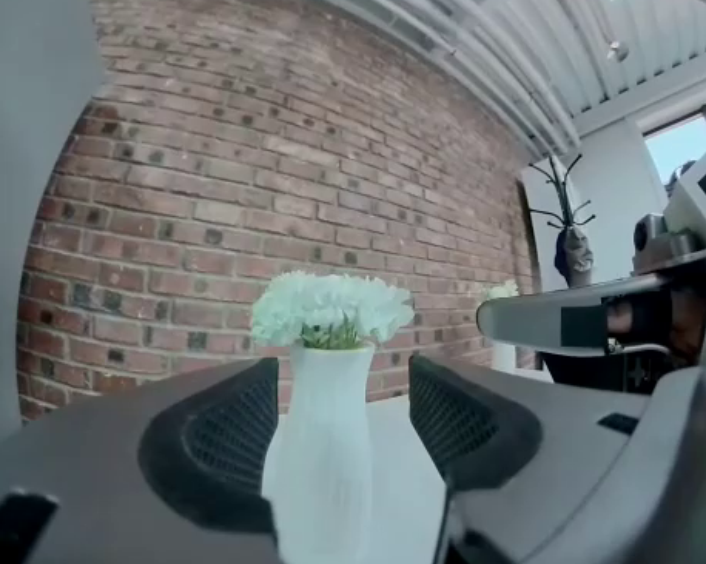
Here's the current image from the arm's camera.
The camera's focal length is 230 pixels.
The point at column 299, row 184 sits 59.4 cm from the camera.
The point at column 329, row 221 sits 63.3 cm from the camera.
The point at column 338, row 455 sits 18.0 cm from the camera.
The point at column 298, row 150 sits 59.7 cm from the camera.
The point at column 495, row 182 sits 119.7 cm from the camera.
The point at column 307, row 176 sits 60.7 cm from the camera.
